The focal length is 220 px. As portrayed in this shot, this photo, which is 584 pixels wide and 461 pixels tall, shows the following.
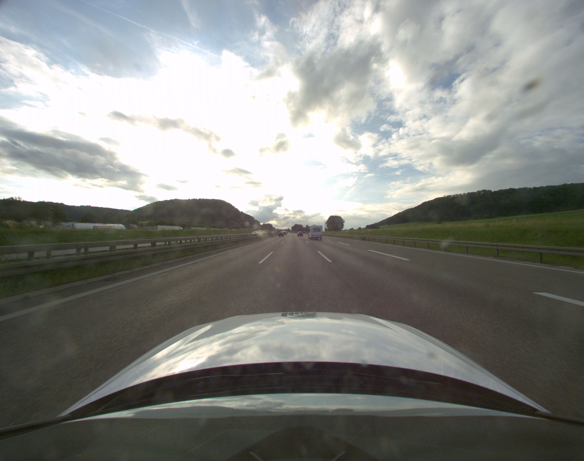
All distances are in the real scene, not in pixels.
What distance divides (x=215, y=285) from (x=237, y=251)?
11609mm

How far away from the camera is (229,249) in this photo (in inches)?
780

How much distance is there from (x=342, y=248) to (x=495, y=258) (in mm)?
9924

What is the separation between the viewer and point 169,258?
11.8 metres

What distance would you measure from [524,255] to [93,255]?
19.7 meters

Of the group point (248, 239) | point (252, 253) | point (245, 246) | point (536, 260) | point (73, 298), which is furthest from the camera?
point (248, 239)

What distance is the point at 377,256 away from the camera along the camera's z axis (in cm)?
1222

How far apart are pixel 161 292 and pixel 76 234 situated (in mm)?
33643

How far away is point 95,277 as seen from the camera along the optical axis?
7235 millimetres

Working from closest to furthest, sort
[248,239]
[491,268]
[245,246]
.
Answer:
[491,268] → [245,246] → [248,239]

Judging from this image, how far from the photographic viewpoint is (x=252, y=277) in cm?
723

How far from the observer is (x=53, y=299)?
205 inches

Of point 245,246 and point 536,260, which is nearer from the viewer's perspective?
point 536,260

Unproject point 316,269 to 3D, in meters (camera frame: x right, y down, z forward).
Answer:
(0.82, 1.55, 8.63)

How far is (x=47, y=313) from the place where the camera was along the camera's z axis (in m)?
4.23

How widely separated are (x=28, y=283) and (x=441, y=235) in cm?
3078

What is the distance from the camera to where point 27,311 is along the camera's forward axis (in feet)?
14.3

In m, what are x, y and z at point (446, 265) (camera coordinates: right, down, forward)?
(6.10, 1.45, 8.86)

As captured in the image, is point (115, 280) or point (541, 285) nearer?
point (541, 285)

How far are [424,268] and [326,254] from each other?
20.7 feet

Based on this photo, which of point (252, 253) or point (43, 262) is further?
point (252, 253)

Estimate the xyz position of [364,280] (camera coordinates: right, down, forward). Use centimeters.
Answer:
(205, 150, 651)

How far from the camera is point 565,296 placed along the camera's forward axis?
4.68 meters
